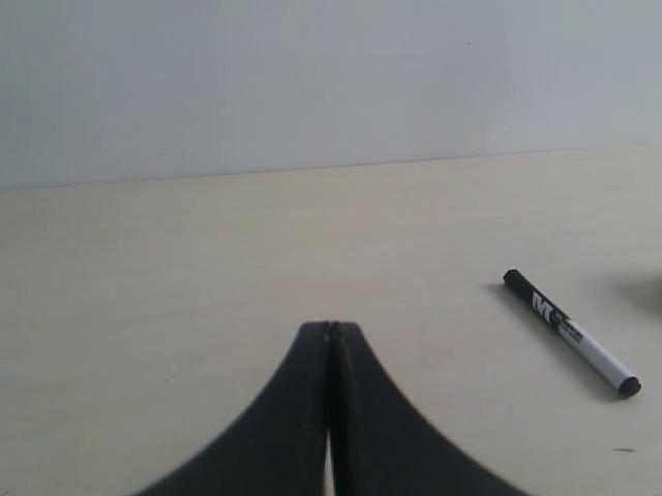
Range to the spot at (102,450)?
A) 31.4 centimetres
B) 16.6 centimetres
A) 31.4 centimetres

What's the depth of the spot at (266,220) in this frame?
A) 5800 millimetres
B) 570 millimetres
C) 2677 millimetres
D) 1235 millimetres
B) 570 millimetres

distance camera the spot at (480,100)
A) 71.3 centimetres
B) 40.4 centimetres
A) 71.3 centimetres

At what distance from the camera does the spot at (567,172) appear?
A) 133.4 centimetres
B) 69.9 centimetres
B) 69.9 centimetres

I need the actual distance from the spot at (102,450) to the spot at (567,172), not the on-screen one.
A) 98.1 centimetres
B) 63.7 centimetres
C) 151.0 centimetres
B) 63.7 centimetres

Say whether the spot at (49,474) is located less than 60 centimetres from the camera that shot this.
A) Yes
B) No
A) Yes

